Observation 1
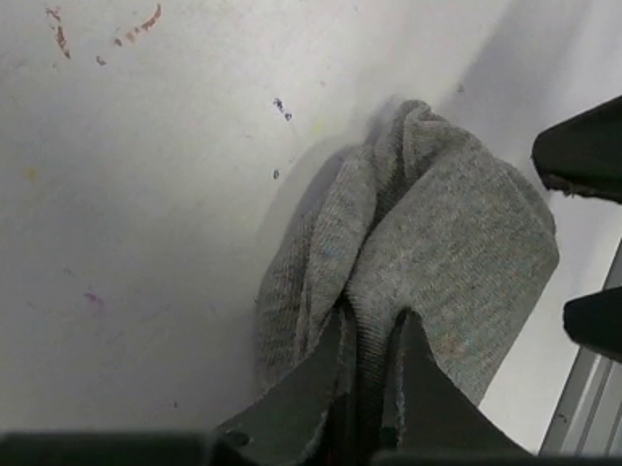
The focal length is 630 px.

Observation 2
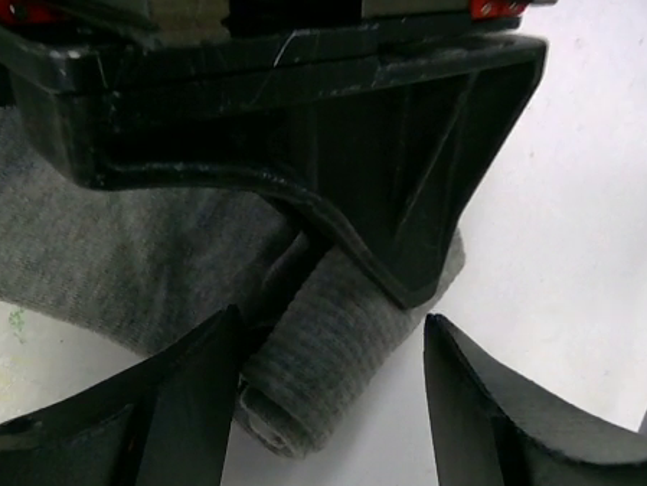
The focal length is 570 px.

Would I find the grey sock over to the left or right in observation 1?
Right
